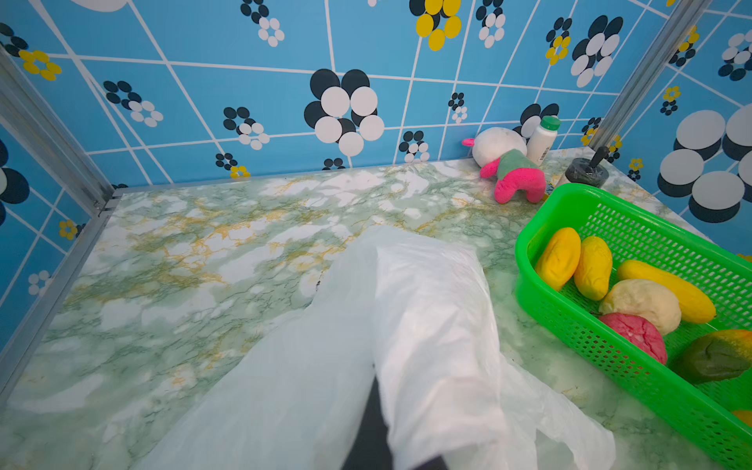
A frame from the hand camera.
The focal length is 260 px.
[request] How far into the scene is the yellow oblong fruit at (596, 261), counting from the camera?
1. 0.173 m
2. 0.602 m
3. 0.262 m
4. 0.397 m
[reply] 4
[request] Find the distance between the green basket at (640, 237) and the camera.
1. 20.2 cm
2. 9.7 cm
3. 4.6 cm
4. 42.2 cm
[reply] 4
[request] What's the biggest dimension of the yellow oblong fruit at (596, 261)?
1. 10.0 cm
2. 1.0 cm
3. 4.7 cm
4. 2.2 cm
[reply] 1
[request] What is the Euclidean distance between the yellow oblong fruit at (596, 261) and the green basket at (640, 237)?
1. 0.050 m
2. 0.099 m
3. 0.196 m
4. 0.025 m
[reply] 2
